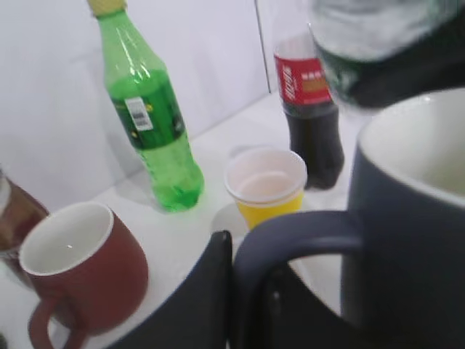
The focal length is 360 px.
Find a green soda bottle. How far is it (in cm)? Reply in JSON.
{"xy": [152, 123], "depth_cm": 34.4}
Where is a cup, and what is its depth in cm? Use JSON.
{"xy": [413, 218], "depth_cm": 7.1}
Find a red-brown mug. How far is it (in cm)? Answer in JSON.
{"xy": [80, 268], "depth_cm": 27.2}
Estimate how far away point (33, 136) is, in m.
0.41
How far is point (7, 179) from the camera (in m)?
0.33
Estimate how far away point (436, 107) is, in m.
0.11
